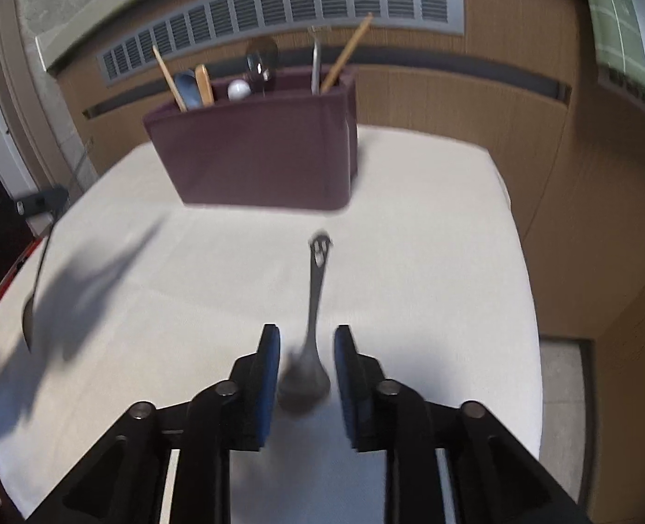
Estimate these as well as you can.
<question>Relative to the camera, is the slim steel spoon at <314, 298> nearer than pixel <412, 144>?</question>
<answer>Yep.</answer>
<question>Say whether pixel <401, 200> sits closer to the lens than pixel <207, 136> does.</question>
<answer>Nope.</answer>
<question>Find out if pixel <175, 99> is farther than 12 cm from the camera</question>
<answer>Yep.</answer>
<question>Report the depth value at pixel <150, 344>. In cm, please.</question>
<answer>Approx. 16.5 cm.</answer>
<question>20 cm — is pixel <534, 389> closer than that to the camera?</question>
<answer>Yep.</answer>
<question>i need the depth for pixel <308, 469>
In cm, please.</question>
<answer>Approx. 11.4 cm.</answer>
